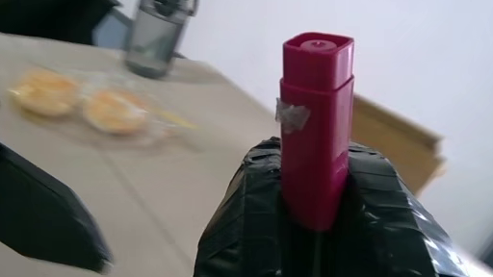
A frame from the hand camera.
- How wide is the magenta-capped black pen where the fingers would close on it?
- 0.5 in
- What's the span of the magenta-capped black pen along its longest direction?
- 1.3 in
